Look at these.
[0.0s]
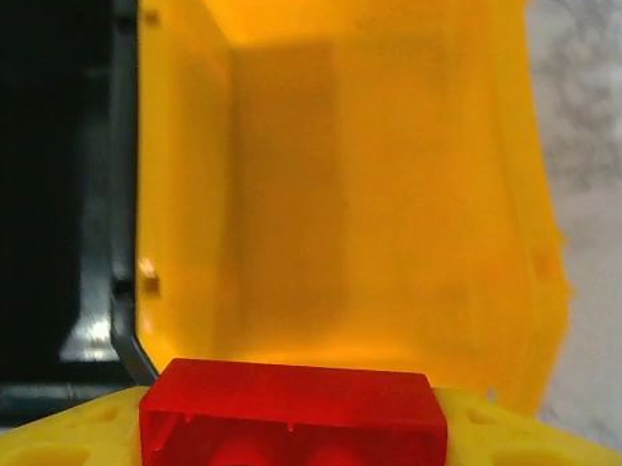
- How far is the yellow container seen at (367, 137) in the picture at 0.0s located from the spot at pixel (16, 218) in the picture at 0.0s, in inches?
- roughly 7 inches
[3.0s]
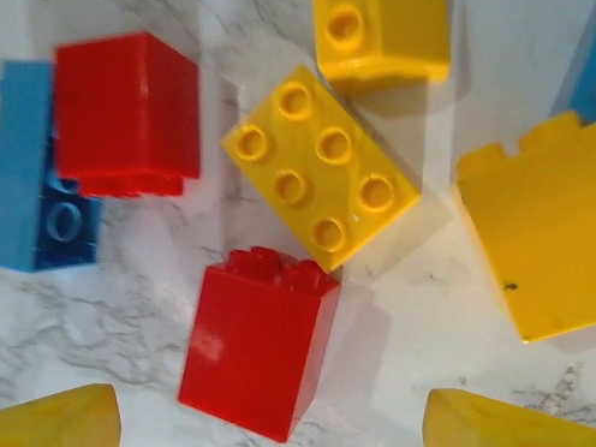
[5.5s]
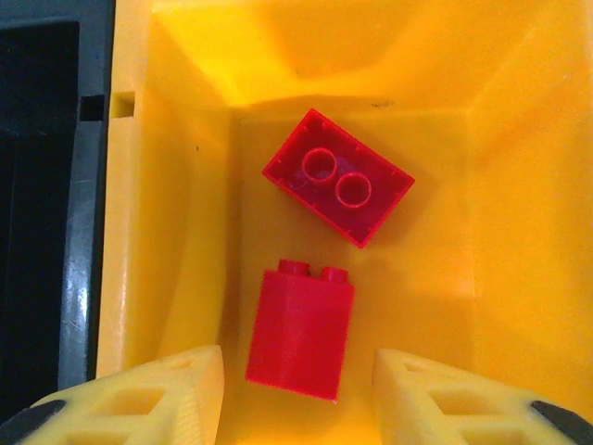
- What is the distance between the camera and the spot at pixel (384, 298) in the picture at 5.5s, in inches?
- roughly 6 inches
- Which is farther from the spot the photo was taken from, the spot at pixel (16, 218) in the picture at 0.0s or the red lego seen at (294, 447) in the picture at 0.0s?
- the spot at pixel (16, 218) in the picture at 0.0s
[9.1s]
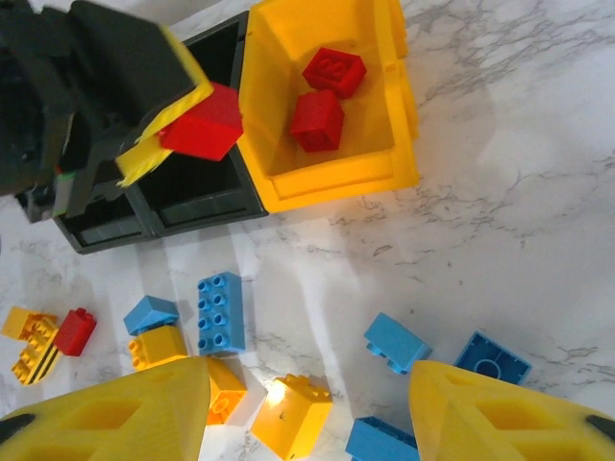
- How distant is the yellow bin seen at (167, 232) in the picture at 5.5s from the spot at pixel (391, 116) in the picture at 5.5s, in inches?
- roughly 4 inches
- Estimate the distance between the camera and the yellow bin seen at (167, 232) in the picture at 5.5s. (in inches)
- roughly 4 inches
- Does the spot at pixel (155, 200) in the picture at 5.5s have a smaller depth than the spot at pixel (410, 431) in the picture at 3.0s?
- yes
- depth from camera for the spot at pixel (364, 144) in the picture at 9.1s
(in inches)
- roughly 12 inches
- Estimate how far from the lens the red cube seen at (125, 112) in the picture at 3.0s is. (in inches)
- roughly 5 inches
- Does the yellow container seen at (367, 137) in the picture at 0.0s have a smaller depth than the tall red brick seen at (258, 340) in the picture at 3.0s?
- no
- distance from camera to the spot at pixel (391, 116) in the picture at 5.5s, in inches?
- roughly 6 inches
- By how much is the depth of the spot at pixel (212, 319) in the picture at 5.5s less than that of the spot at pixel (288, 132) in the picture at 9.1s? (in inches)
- 8 inches
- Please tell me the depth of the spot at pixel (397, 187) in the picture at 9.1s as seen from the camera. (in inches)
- roughly 10 inches
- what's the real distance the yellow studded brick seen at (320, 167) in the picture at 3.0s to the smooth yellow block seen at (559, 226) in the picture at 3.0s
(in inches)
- roughly 2 inches
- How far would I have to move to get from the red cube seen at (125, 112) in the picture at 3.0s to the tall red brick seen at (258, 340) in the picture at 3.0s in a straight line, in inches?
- roughly 3 inches
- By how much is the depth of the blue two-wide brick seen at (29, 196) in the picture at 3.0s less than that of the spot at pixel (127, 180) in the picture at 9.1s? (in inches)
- 3 inches
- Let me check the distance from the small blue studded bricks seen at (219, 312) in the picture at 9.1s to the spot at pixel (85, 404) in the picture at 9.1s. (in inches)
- roughly 9 inches
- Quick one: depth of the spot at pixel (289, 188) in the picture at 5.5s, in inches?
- roughly 5 inches
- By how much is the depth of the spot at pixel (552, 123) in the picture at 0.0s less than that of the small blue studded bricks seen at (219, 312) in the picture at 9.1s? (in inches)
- 3 inches
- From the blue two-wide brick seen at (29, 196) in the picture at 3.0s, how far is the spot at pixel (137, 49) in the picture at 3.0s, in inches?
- roughly 2 inches
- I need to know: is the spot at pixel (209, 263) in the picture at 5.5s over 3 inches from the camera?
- yes
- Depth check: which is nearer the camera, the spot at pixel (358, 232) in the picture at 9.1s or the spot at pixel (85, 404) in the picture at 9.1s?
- the spot at pixel (85, 404) in the picture at 9.1s
